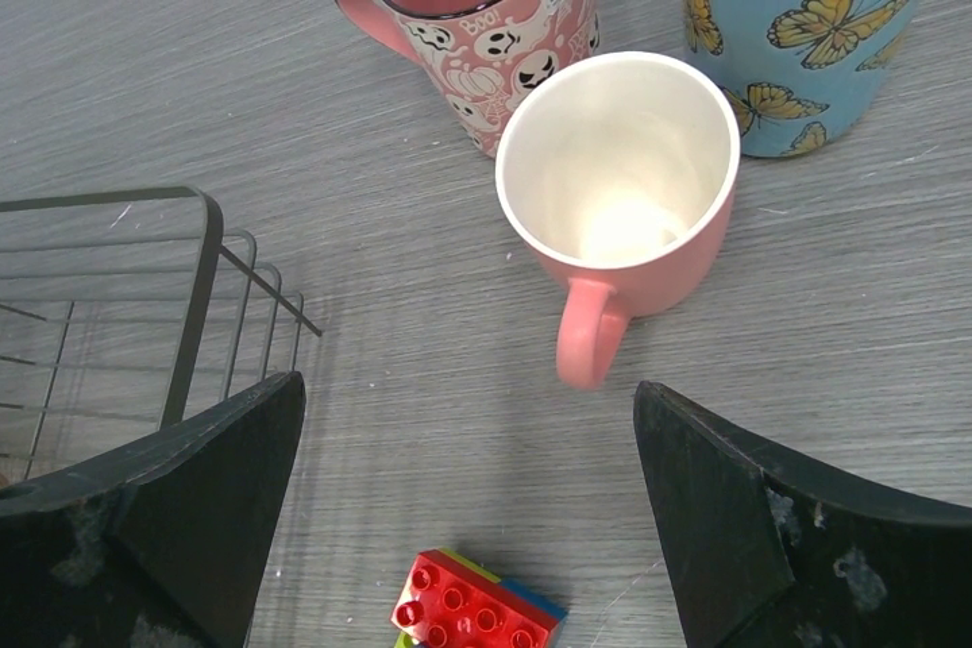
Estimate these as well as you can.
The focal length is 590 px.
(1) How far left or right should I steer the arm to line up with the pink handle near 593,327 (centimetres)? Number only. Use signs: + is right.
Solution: 4.3
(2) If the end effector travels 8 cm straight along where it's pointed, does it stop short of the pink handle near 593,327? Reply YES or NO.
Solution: NO
